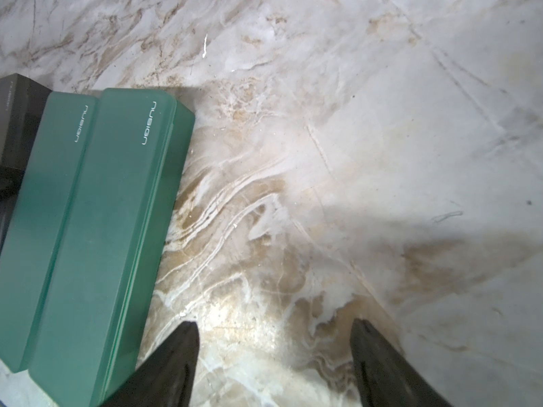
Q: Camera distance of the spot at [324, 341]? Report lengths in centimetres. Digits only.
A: 11.8
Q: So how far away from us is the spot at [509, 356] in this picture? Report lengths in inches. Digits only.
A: 3.6
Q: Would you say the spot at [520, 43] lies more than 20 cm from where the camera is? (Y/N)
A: N
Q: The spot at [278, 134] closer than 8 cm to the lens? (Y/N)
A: N
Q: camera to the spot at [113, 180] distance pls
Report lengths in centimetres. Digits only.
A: 15.2
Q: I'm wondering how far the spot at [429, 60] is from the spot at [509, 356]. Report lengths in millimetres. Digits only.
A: 130
